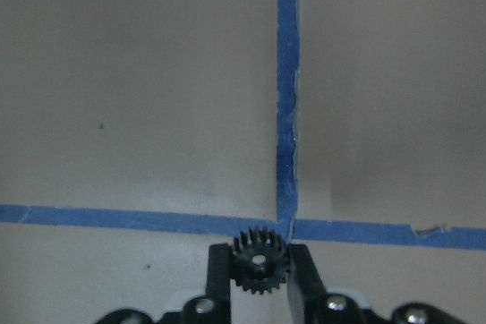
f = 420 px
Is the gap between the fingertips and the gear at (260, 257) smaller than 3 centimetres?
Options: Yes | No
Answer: Yes
